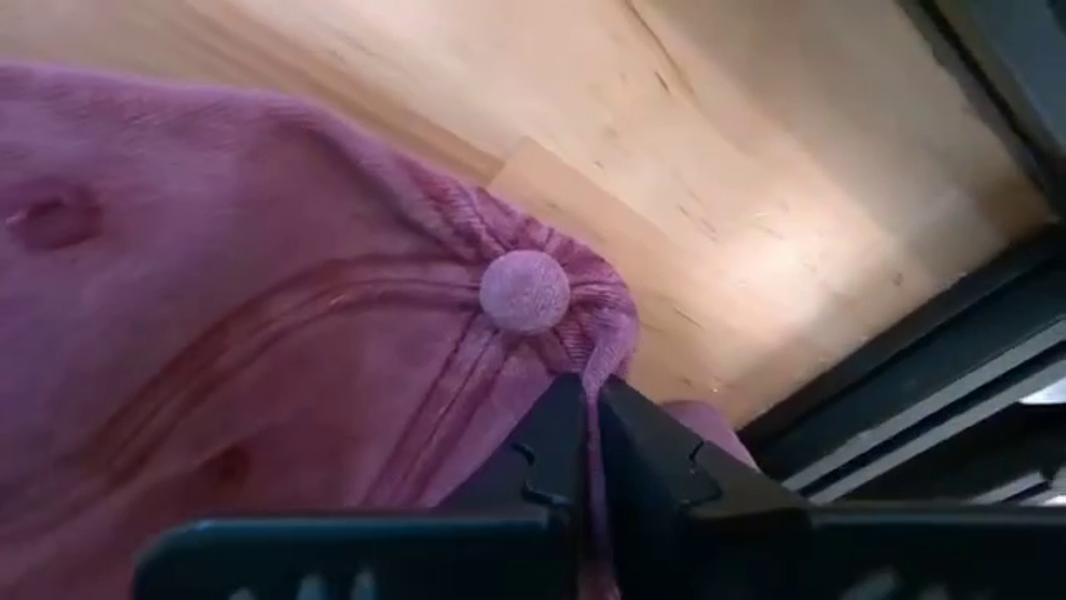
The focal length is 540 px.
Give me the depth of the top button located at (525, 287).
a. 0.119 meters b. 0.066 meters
a
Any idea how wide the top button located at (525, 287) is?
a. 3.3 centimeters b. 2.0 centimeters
b
